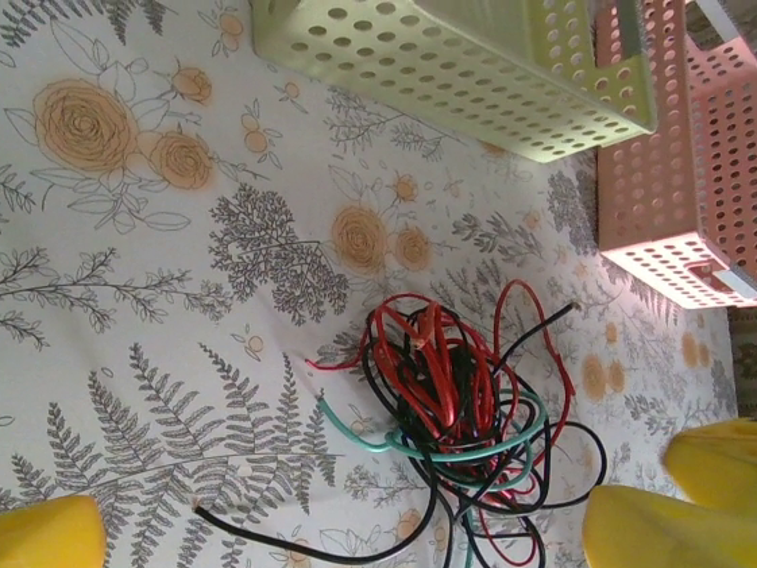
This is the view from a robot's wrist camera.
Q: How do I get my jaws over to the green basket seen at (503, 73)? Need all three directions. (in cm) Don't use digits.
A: Right by nine centimetres, up by seven centimetres and forward by twenty-five centimetres.
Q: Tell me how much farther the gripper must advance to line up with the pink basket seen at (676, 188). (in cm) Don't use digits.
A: Thirty-five centimetres.
